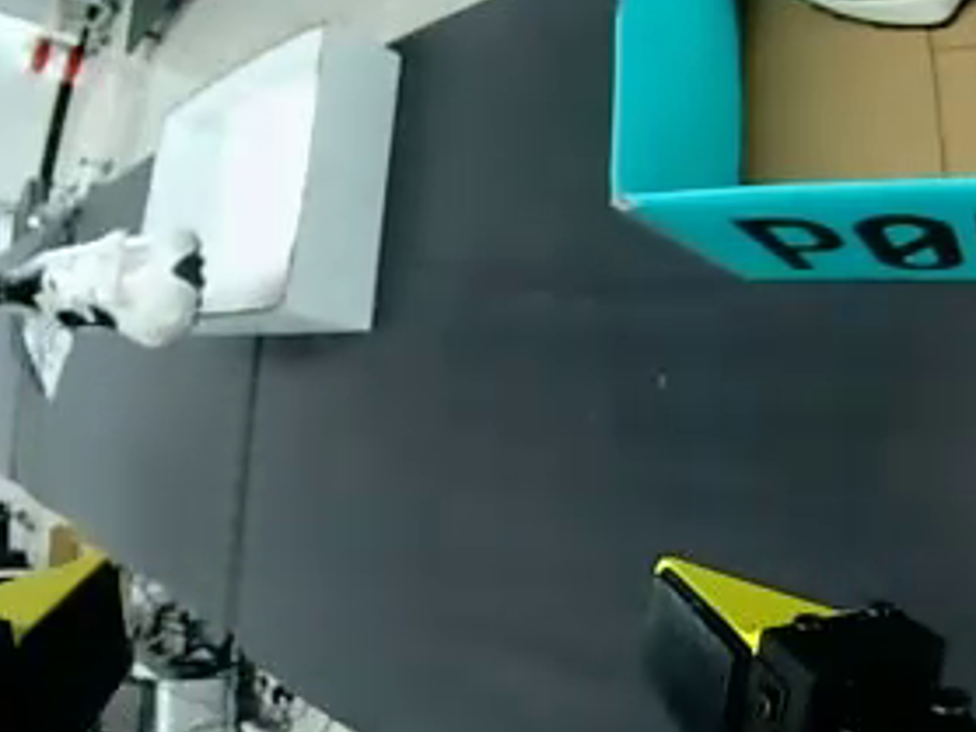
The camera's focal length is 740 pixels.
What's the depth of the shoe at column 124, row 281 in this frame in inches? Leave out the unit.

24.6

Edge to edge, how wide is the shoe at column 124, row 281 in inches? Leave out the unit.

3.4

